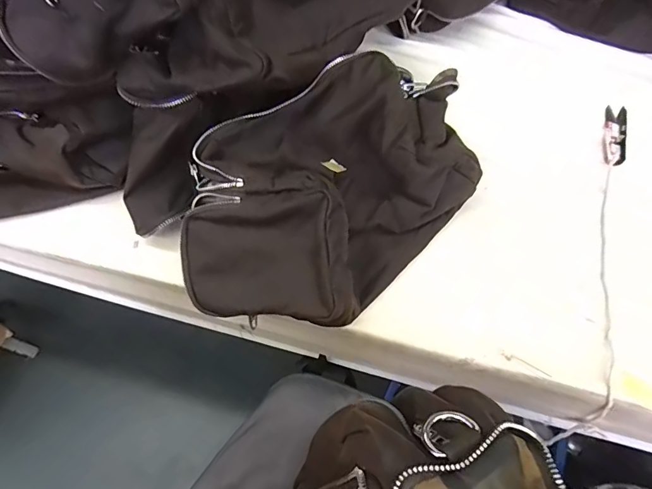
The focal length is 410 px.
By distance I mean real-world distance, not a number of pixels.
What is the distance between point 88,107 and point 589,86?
1.881ft

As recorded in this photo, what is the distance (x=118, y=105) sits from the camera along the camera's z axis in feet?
1.28

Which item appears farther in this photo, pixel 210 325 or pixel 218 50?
pixel 210 325

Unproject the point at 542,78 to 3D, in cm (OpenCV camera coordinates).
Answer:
(28.3, -21.7, 54.1)

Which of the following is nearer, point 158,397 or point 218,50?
point 218,50

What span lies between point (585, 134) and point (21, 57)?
554 millimetres

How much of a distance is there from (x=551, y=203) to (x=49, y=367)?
116.9 centimetres

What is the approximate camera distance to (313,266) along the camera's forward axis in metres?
0.31

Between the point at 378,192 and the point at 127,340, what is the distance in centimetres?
94.8

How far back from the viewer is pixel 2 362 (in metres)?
0.98

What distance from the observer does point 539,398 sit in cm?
33.8

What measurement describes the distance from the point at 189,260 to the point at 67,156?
157mm

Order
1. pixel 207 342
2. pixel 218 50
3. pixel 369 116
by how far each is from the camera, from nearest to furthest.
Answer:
pixel 218 50, pixel 369 116, pixel 207 342

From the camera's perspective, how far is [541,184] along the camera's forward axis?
1.478 ft

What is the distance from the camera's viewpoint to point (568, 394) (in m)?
0.32

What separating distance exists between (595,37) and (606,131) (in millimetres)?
188

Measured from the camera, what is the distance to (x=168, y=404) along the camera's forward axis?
3.719ft

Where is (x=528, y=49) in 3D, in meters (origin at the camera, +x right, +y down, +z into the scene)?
(0.277, -0.267, 0.567)

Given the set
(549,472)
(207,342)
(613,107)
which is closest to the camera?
(549,472)

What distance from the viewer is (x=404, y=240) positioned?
1.254 feet

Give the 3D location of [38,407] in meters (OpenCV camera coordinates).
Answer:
(-0.718, 0.409, 1.036)

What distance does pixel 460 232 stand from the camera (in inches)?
18.60

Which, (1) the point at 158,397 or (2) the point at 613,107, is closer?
(2) the point at 613,107
